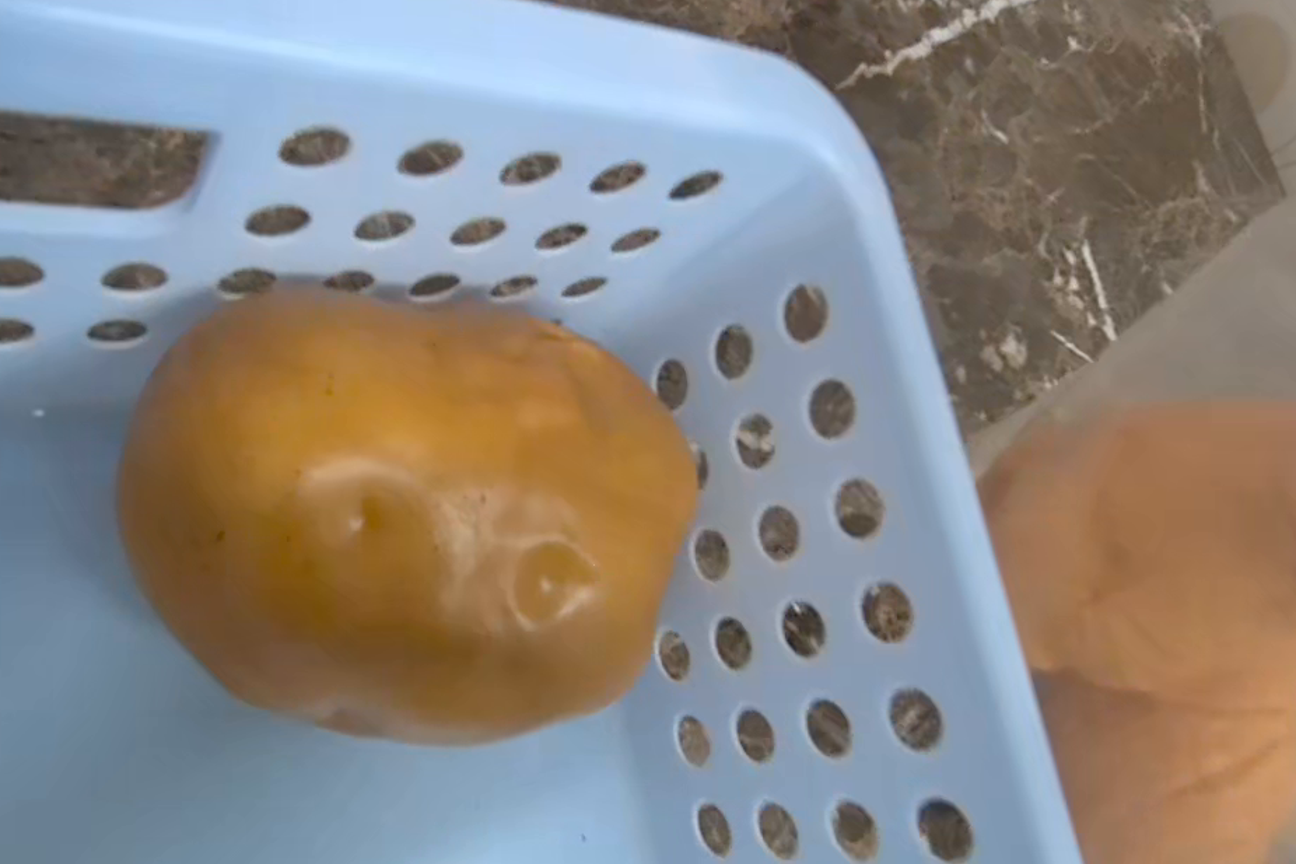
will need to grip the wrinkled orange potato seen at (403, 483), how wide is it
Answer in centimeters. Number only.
5.6
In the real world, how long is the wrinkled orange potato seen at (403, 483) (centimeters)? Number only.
7.9
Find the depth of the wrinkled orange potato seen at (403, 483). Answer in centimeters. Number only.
11.9
